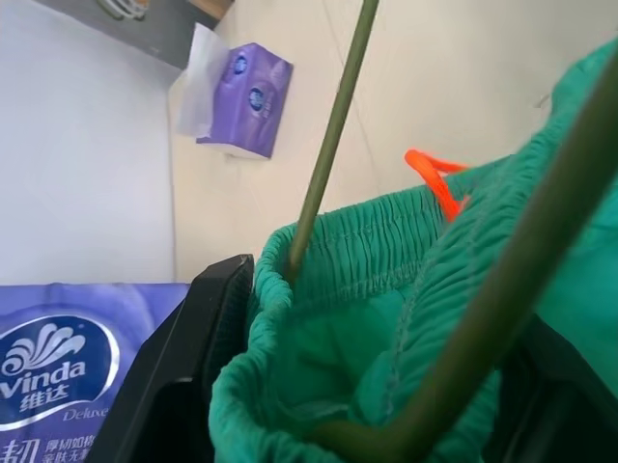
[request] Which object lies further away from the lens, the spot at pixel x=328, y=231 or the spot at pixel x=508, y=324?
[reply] The spot at pixel x=328, y=231.
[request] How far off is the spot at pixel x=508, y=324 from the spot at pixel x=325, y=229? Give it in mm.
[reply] 51 millimetres.
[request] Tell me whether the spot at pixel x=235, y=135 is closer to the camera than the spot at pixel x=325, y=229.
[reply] No.
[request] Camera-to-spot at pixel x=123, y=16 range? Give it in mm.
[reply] 503 millimetres.
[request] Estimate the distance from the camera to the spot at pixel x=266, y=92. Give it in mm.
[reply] 442 millimetres.
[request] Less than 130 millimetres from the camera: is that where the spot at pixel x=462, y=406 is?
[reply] Yes.
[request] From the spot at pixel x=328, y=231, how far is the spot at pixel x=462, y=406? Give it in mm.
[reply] 54 millimetres.
